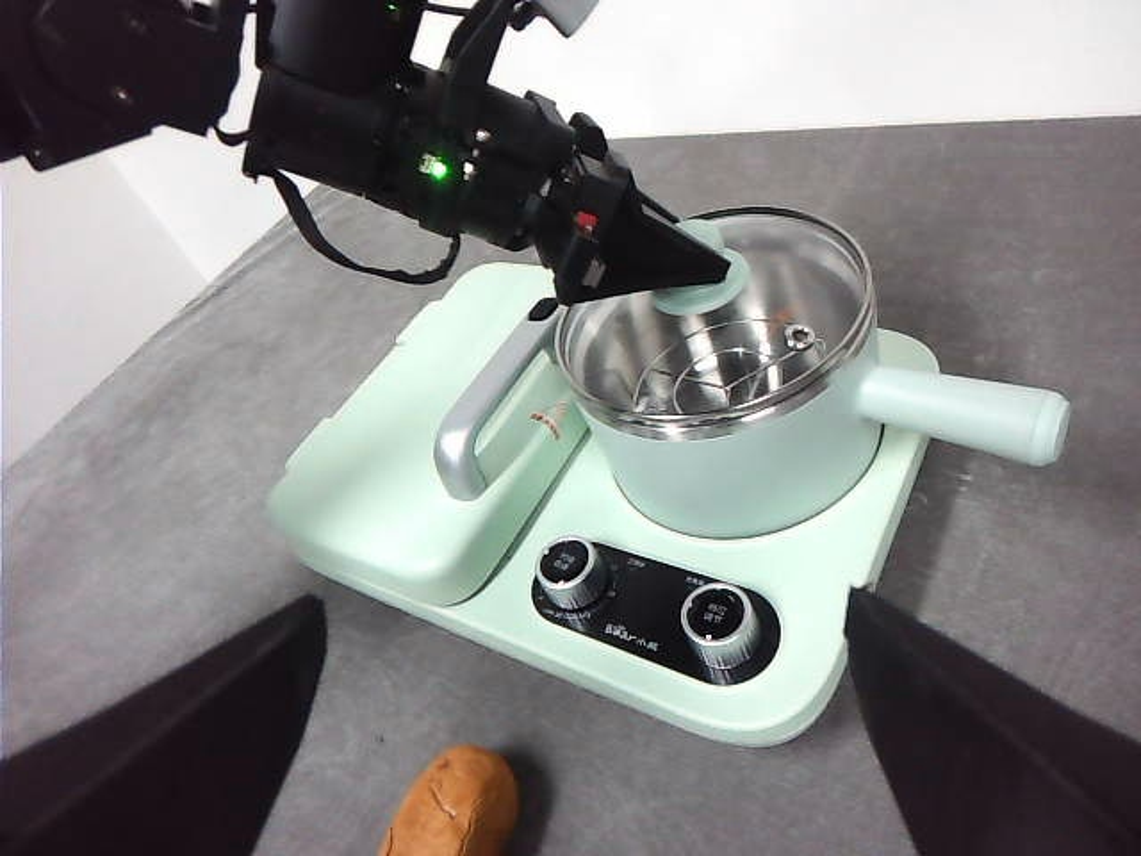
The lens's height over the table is 0.396 m.
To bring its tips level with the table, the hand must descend 0.292 m.
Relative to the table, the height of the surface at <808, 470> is 0.090 m.
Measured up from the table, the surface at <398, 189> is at 0.260 m.
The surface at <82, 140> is 0.324 m above the table.
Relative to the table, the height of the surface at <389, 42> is 0.310 m.
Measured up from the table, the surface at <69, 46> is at 0.351 m.
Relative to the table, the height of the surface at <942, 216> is 0.000 m.
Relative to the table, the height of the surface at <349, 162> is 0.278 m.
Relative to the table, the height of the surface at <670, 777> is 0.000 m.
